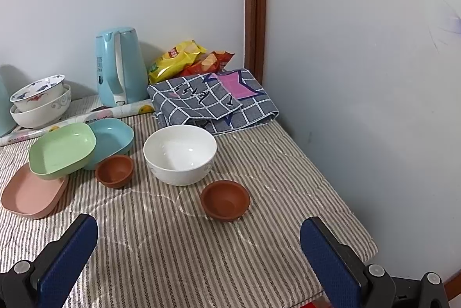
(1) Please say whether the white bowl at 179,154 is narrow enough for gripper fingers that open to 0.2 m. (Y/N)
Solution: Y.
(2) In the photo, is the blue plate at 114,136 right or left of the small brown bowl at 225,200?
Solution: left
(3) Seen from the wrist camera, is moving the small brown bowl at 225,200 toward the green plate at 62,150 a move to the right or to the left?
Solution: left
(4) Given the location of the white bowl at 179,154, what camera-frame translation (left/right, up/down, forward/back) would bring the green plate at 62,150 to it? (Unit: metres)
Solution: 0.24 right, 0.01 down, 0.00 forward
